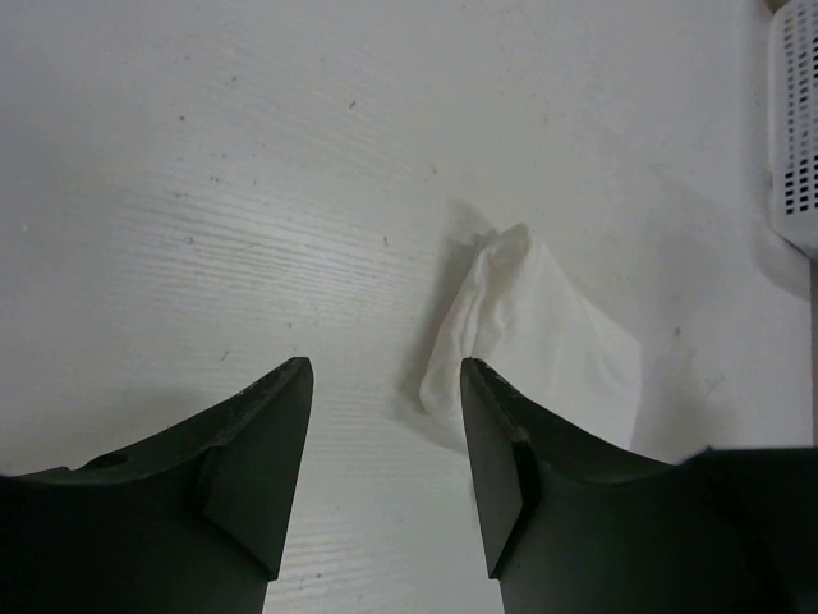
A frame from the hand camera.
Input: Looking down from my wrist, is the white fabric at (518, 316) off to my left?
Output: Nope.
Input: Along the approach direction, how far is the white fabric past the fingertips? Give it in centimetres. Leave out the unit.
Output: 7.6
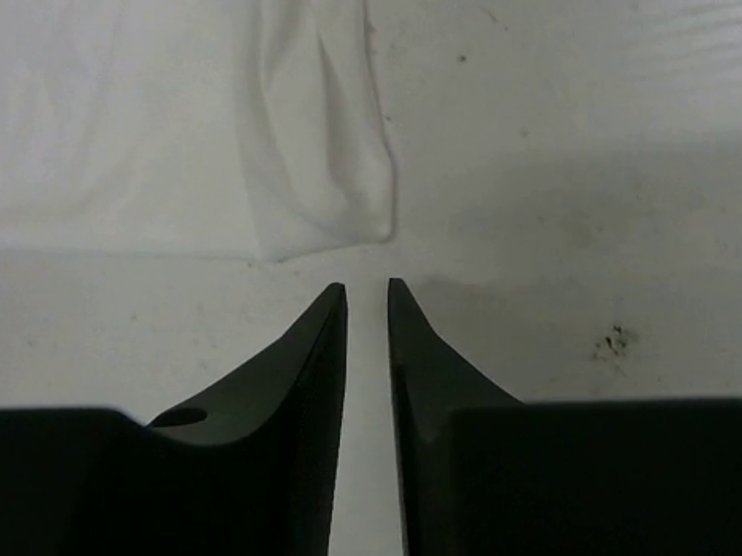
Input: Looking down from my wrist, is the white fabric at (121, 56) off to my left?
Output: Yep.
Input: Along the approach direction, how far is the white fabric at (121, 56) past the fingertips? Give it in centimetres. Leave out the unit.
Output: 9.5
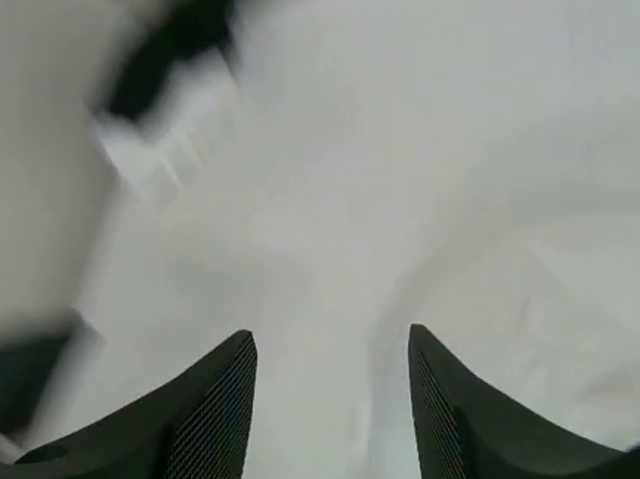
Input: Looking down from my wrist, is the white fabric at (526, 133) off to my left?
Output: Nope.
Input: Along the approach direction, how far is the white fabric at (526, 133) past the fingertips? Give it in centimetres. Leave out the unit.
Output: 25.7
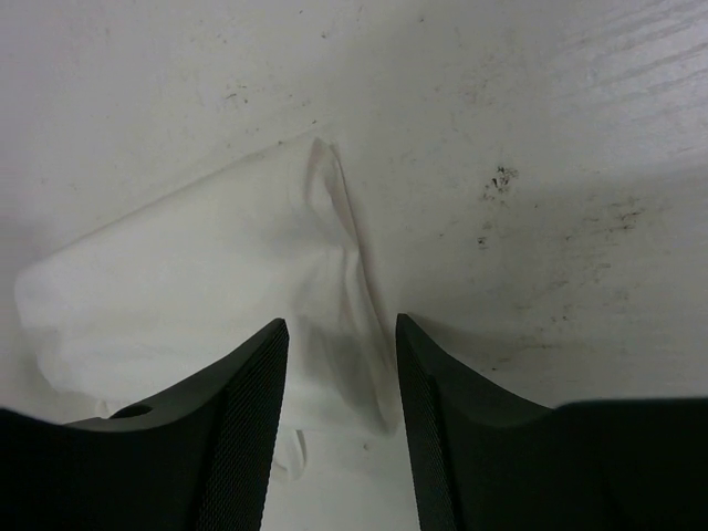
Input: Looking down from my wrist, is the white fabric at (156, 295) off to my left?
Output: Yep.
Input: Along the approach direction, how far is the white fabric past the fingertips? Give it in centimetres. Leave out the unit.
Output: 6.7
